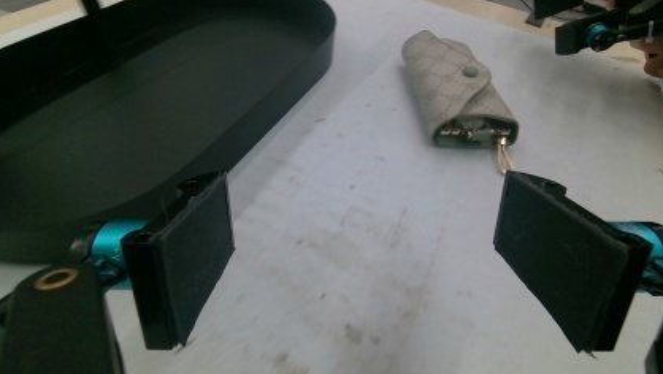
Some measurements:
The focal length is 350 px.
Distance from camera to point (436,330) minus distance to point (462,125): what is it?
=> About -7.6 centimeters
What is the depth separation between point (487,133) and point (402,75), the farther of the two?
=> About 6.4 centimeters
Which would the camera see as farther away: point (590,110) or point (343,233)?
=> Point (590,110)
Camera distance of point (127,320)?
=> About 14.3 centimeters
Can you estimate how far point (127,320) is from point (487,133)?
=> About 22.5 centimeters
